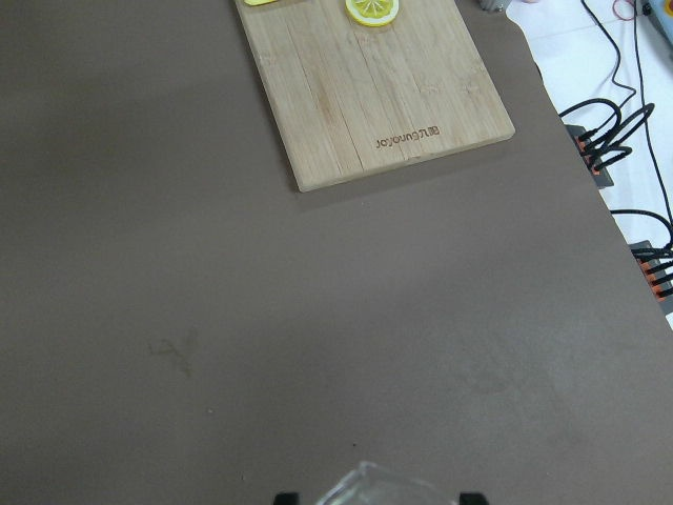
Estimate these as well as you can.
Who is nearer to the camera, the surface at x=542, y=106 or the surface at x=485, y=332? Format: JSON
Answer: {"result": "surface at x=485, y=332"}
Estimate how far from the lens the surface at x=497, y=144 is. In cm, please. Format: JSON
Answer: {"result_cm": 52.4}
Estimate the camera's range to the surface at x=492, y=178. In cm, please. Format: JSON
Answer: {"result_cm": 51.1}
